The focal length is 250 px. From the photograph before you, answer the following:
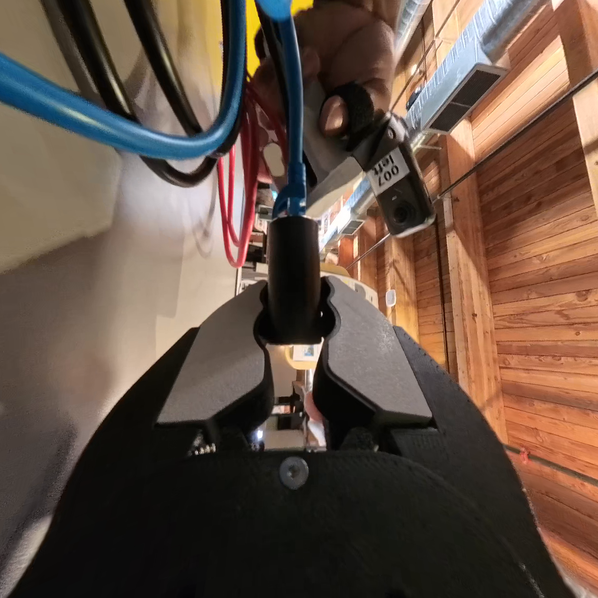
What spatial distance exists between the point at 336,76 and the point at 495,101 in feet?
13.156

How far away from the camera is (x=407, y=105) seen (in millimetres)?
3196

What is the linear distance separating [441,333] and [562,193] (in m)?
1.895

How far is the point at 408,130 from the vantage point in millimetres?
2775

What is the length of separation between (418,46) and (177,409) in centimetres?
640.3

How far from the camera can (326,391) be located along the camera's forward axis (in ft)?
0.240

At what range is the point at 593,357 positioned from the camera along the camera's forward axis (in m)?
1.888

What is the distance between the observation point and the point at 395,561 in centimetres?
3.9

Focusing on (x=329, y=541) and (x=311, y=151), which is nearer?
(x=329, y=541)

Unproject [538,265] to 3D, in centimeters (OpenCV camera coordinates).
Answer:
(218.3, -30.5, 228.9)

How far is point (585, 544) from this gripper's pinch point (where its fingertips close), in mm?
3295

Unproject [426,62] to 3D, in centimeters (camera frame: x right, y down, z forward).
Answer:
(197.3, -366.3, 389.0)

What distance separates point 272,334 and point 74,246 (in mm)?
64

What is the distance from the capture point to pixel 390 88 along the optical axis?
181 millimetres

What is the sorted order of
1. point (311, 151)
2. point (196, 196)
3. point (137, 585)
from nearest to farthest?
point (137, 585) → point (311, 151) → point (196, 196)

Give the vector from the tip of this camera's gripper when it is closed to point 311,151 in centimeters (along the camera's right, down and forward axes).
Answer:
(0.9, -8.2, 1.1)

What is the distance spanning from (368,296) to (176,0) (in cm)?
89.2

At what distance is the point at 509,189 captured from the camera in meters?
2.595

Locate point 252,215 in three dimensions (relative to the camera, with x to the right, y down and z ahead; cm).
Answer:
(-3.2, -5.6, 16.9)

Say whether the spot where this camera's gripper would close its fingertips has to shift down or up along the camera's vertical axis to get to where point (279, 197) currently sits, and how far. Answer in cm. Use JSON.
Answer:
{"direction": "up", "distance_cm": 3.4}

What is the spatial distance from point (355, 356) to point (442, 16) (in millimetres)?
5468

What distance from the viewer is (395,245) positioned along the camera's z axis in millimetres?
4075

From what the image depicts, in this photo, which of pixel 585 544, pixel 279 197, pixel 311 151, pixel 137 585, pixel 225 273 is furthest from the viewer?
pixel 585 544

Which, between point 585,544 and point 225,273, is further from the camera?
point 585,544

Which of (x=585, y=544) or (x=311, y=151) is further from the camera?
(x=585, y=544)

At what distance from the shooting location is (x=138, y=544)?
41mm

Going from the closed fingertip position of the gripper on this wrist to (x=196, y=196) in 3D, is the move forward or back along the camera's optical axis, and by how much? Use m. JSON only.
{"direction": "forward", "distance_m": 0.035}
